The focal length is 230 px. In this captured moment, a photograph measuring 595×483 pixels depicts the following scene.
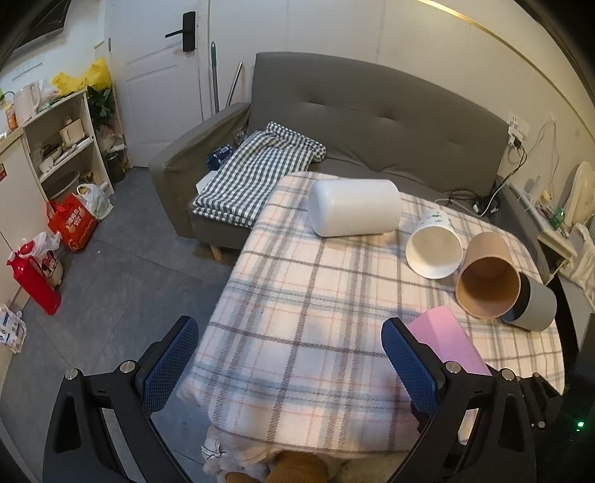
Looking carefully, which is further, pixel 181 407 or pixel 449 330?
pixel 181 407

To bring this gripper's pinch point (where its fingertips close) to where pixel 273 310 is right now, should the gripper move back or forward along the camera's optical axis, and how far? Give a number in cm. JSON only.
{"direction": "forward", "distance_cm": 7.7}

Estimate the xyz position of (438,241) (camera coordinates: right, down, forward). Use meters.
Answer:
(0.169, -0.014, 0.217)

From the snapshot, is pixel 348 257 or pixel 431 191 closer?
pixel 348 257

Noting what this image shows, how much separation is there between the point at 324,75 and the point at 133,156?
149.4 cm

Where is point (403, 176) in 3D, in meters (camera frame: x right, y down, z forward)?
(0.479, -0.321, 0.828)

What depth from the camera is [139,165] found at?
1.401 metres

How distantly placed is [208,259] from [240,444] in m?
0.818

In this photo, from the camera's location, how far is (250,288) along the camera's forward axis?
222 mm

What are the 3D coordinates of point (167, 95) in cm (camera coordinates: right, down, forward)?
(-70.3, -91.9, 94.9)

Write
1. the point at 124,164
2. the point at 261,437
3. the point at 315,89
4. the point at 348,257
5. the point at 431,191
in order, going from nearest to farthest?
the point at 261,437
the point at 348,257
the point at 315,89
the point at 431,191
the point at 124,164

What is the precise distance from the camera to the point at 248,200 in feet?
1.995

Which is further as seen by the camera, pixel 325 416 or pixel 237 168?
pixel 237 168

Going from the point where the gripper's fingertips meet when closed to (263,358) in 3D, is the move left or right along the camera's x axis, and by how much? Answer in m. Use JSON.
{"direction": "left", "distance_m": 0.021}

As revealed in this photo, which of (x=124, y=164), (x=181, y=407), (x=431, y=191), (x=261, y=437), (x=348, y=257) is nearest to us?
(x=261, y=437)

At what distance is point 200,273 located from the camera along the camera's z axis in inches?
33.14

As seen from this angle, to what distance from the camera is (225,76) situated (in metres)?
0.816

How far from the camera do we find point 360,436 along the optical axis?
13.2cm

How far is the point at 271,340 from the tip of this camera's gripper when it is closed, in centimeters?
7.1

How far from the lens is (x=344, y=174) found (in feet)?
2.574

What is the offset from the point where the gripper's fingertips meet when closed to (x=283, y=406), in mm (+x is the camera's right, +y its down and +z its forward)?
(-3, 84, 19)

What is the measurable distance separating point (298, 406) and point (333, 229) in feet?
0.601

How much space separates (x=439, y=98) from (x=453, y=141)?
18.6 centimetres

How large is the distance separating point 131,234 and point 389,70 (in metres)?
1.372

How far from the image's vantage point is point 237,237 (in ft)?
2.194

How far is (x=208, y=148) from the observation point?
71.6cm

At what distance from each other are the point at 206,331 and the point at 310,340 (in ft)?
0.306
